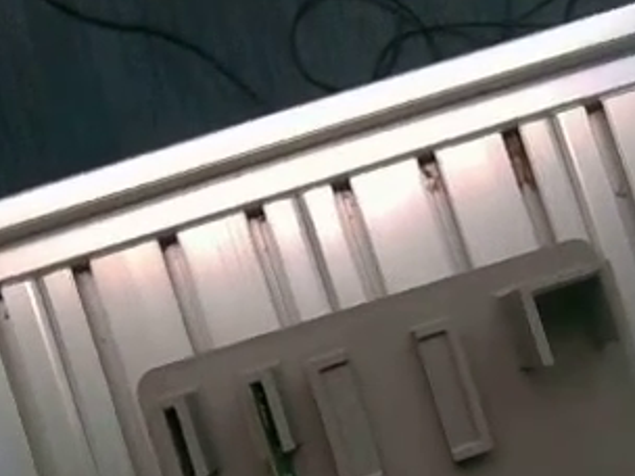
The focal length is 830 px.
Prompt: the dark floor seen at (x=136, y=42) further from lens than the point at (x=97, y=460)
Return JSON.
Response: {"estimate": true}

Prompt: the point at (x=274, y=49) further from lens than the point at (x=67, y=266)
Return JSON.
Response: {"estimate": true}

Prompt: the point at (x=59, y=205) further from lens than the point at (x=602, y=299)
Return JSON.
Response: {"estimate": true}

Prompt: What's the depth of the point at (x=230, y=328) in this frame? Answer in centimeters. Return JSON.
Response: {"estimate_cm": 36.4}

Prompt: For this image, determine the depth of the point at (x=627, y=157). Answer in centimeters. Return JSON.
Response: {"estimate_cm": 36.9}

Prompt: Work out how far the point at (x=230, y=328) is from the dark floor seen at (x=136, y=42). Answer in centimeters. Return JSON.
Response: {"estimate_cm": 98.1}

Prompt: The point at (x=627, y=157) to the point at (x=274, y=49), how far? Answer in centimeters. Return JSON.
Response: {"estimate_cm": 93.9}

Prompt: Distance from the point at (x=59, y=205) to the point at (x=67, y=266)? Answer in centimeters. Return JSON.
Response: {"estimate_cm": 2.6}

